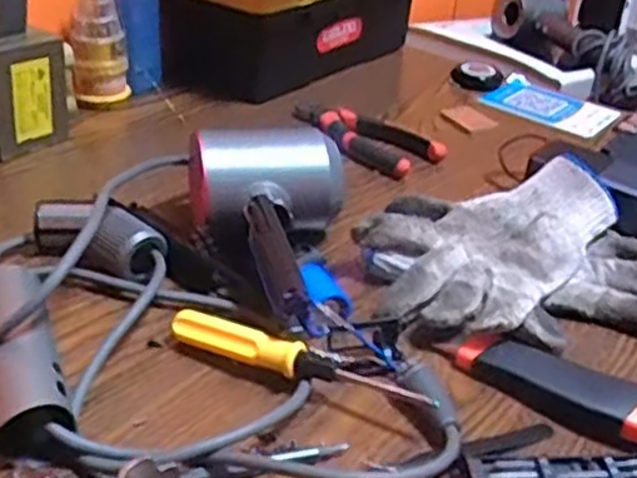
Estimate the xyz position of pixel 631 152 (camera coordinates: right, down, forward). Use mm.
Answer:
(256, -71, 661)

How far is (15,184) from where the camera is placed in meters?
0.657

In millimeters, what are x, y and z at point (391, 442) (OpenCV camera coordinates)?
(38, 108, 431)

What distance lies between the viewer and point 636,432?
1.415 feet

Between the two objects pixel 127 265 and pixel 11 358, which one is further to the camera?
pixel 127 265

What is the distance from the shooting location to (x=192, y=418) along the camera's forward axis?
436 millimetres

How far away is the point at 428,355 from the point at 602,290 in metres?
0.133

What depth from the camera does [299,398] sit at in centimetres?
44.3

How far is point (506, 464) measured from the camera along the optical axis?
404 millimetres

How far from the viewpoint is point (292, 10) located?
0.782 m

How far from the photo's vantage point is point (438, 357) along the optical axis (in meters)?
0.495

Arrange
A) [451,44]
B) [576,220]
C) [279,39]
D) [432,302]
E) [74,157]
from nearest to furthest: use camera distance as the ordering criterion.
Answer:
[432,302] → [576,220] → [74,157] → [279,39] → [451,44]

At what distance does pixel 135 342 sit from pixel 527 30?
97.1 centimetres

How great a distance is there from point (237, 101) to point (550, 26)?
61.2cm

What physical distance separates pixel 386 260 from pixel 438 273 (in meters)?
0.041

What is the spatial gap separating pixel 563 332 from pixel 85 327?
11.68 inches

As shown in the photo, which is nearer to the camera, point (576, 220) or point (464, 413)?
point (464, 413)

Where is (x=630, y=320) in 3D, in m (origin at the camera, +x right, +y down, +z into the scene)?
(0.202, 0.053, 0.523)

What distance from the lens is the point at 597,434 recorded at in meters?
0.441

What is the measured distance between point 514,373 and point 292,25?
45.1 centimetres

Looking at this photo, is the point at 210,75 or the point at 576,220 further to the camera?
the point at 210,75

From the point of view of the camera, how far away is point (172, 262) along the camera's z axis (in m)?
0.533

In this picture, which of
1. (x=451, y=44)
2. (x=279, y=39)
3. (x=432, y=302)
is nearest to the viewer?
(x=432, y=302)
